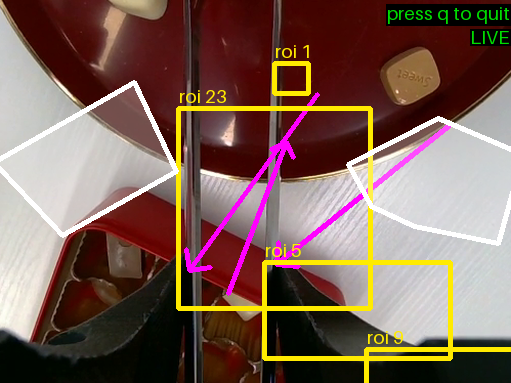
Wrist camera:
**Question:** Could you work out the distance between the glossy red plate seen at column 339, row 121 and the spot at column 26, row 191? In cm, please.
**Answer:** 21.1

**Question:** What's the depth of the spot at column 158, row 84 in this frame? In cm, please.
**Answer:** 23.4

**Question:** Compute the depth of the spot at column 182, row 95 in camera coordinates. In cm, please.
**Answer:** 23.5

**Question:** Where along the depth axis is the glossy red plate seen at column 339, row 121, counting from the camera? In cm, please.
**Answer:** 23.5

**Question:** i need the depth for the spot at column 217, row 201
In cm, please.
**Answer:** 26.1

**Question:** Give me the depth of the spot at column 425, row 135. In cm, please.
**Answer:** 21.4

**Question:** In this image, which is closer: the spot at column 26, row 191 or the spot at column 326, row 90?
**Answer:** spot at column 326, row 90

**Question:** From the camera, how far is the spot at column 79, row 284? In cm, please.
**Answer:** 24.0

